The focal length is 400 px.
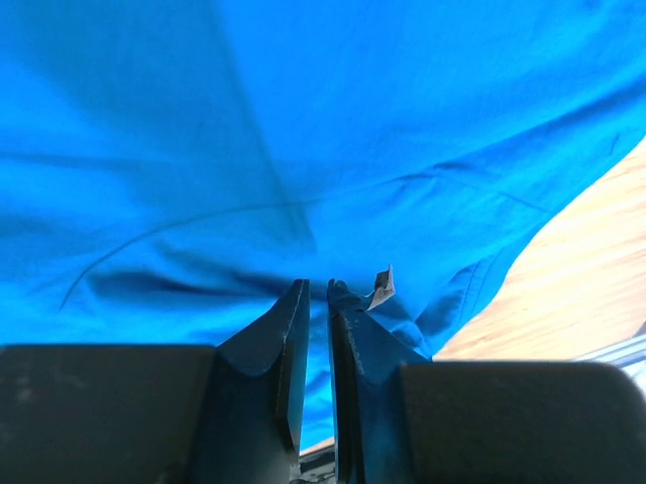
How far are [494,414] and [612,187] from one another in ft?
0.725

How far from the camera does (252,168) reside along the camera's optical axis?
13.9 cm

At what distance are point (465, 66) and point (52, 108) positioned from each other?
12.5 centimetres

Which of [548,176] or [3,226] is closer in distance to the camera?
[3,226]

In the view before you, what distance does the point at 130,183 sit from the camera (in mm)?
131

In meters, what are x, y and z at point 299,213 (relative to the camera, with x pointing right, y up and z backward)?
(-0.010, 0.011, -0.156)

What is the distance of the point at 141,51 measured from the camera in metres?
0.106

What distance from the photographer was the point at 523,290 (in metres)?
0.254

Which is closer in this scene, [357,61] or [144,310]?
[357,61]

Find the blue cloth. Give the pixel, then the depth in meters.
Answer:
[303,121], 0.132 meters

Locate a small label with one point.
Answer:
(383, 285)

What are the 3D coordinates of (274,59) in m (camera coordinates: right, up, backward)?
(-0.015, 0.053, -0.116)

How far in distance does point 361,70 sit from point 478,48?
0.038 metres

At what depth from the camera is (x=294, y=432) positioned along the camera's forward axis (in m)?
0.097

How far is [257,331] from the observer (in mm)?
94

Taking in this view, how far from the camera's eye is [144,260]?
0.516ft

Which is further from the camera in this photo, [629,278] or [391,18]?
[629,278]

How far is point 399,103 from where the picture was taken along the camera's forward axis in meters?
0.132

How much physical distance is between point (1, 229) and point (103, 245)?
31mm
